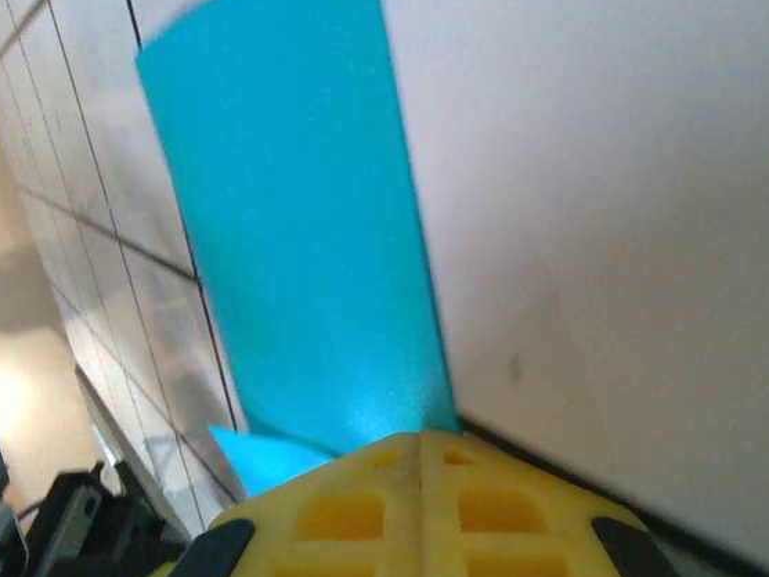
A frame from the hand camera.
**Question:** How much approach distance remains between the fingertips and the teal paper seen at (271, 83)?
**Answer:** Approximately 3.4 cm

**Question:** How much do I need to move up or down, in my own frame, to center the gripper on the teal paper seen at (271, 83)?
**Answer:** Up by 5.7 cm

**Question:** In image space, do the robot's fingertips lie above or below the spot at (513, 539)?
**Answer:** Above

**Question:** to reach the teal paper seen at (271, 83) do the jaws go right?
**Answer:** No

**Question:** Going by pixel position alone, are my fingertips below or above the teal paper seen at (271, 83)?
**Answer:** Below

